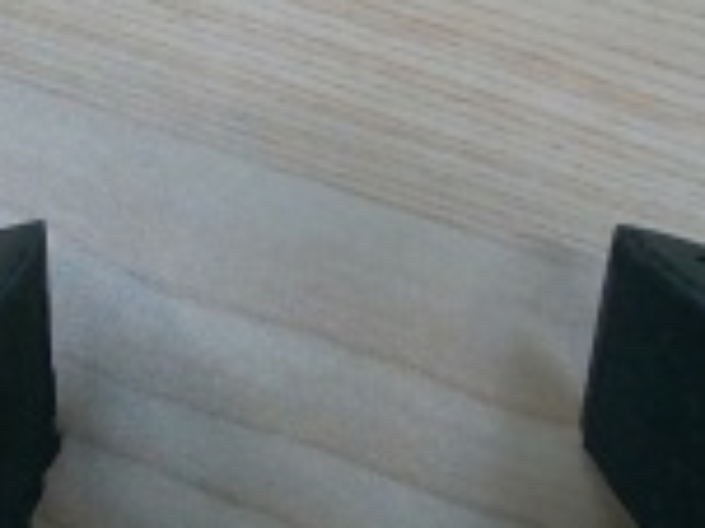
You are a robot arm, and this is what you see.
The depth of the spot at pixel x=534, y=254 is 5 in.
From the spot at pixel x=35, y=2 to the spot at pixel x=590, y=245 it is 3 in.
The distance from the spot at pixel x=123, y=119 to the spot at pixel x=641, y=58 is 3 in.
The camera is separated from the spot at pixel x=641, y=58 by 5 in.
The camera's distance to the spot at pixel x=35, y=2 comes out to 5 in.
